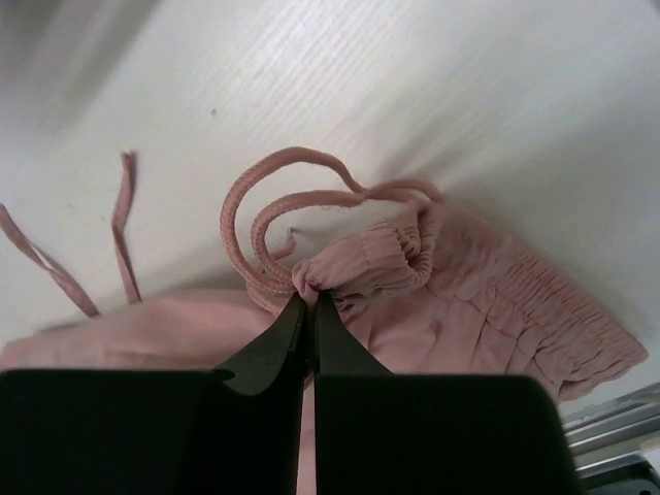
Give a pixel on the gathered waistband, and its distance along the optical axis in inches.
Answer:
x=361, y=258, 6 inches
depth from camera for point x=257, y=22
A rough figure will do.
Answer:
~9 inches
